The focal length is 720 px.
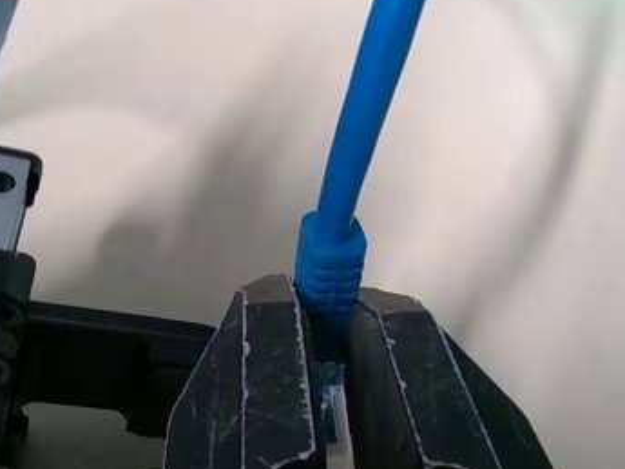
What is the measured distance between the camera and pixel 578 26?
228 millimetres

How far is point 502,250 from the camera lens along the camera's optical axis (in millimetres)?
176

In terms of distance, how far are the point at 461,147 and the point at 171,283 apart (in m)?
0.087

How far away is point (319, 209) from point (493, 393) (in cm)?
3.6

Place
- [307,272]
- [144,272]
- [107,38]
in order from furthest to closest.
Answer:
[107,38] → [144,272] → [307,272]

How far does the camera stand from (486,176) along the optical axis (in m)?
0.191

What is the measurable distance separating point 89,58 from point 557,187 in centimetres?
13.1

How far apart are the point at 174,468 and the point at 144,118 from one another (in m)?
0.133

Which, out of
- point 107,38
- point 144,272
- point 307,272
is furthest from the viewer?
point 107,38

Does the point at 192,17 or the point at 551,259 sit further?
the point at 192,17

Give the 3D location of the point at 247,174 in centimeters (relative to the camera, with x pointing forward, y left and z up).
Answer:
(18.4, 1.7, 1.5)

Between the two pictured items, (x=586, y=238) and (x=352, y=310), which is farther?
(x=586, y=238)

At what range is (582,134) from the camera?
7.91 inches

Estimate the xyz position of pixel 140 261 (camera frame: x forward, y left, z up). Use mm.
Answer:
(164, 40, -6)

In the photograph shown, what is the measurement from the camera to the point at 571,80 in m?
0.214

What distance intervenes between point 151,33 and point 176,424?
0.509 feet

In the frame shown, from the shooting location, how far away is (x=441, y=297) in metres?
0.167

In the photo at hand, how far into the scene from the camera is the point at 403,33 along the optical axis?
3.41 inches

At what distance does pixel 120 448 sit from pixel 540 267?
0.105m

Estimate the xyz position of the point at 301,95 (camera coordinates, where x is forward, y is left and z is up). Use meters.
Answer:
(0.203, 0.003, 0.039)

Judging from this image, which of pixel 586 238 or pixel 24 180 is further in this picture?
pixel 586 238

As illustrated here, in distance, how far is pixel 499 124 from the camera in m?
0.202

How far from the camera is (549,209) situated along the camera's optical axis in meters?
0.185
